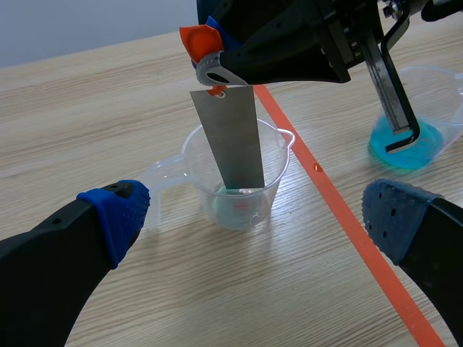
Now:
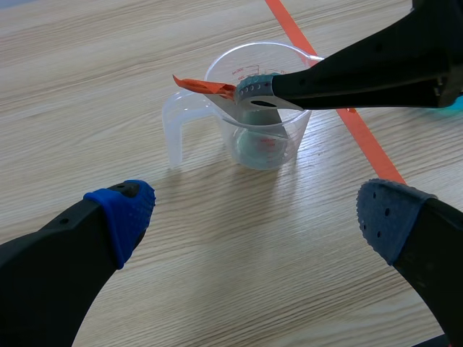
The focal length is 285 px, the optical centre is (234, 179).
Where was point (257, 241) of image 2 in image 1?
[234, 302]
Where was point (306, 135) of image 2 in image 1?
[278, 194]
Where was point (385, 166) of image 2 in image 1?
[352, 223]
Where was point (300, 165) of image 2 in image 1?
[273, 223]
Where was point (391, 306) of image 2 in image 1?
out of view
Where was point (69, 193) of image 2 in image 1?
hidden
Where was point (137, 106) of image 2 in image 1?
[118, 166]
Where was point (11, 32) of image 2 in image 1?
out of view
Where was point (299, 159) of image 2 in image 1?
[272, 218]
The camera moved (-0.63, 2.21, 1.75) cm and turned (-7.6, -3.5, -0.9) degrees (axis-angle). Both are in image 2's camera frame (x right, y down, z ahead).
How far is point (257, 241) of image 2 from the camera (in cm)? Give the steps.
Match in image 1: (234, 302)
Lens distortion: small
Without the rotation = (234, 302) rotated by (7.6, 3.5, 0.9) degrees = (249, 260)
Parallax in y = 260 - 241 = 19 px
Pixels from centre = 260 - 179 = 81 px
Depth = (focal length * move down - pixels from centre * move ahead) / parallax = (285 * 2.21 - 81 * 1.75) / 19 = (629.85 - 141.75) / 19 = 488.1 / 19 = 25.7 cm
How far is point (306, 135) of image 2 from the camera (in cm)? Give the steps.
Match in image 1: (278, 194)
Lens distortion: small
Without the rotation = (278, 194) rotated by (7.6, 3.5, 0.9) degrees = (296, 157)
Parallax in y = 157 - 135 = 22 px
Pixels from centre = 157 - 179 = -22 px
Depth = (focal length * move down - pixels from centre * move ahead) / parallax = (285 * 2.21 - (-22) * 1.75) / 22 = (629.85 - (-38.5)) / 22 = 668.35 / 22 = 30.4 cm
